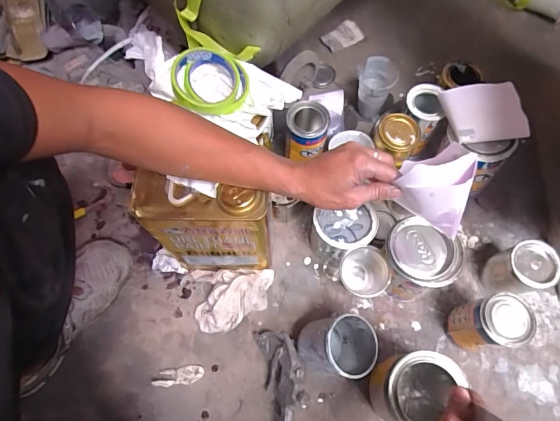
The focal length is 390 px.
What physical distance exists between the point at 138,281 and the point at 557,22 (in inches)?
43.46

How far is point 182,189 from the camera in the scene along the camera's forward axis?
19.04 inches

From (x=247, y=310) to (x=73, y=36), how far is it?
636 millimetres

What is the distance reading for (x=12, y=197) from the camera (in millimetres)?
332

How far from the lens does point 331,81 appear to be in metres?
0.86

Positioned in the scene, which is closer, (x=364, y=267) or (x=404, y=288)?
(x=404, y=288)

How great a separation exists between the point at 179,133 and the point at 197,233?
15.6cm

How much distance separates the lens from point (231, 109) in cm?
56.3

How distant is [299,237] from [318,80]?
381 mm

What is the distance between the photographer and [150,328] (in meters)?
0.67

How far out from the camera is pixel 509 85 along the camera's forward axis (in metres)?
0.60

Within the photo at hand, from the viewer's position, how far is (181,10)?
21.29 inches

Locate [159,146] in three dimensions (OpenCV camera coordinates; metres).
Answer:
(-0.125, -0.066, 0.403)

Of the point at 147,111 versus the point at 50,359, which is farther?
the point at 50,359

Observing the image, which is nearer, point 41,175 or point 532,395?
point 41,175

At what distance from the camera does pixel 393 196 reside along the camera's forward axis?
46.2 centimetres

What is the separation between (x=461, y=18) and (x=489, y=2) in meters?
0.17

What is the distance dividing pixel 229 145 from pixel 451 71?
49.8cm

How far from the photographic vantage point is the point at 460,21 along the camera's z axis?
2.866 ft

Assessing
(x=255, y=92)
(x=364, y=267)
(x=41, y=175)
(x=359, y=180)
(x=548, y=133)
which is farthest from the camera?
(x=548, y=133)

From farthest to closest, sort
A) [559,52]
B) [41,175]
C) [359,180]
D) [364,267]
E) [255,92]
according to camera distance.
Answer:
[559,52], [364,267], [255,92], [359,180], [41,175]

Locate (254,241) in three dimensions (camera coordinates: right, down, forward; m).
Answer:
(-0.036, 0.043, 0.540)

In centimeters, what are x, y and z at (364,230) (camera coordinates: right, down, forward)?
(13.3, 3.2, 60.6)
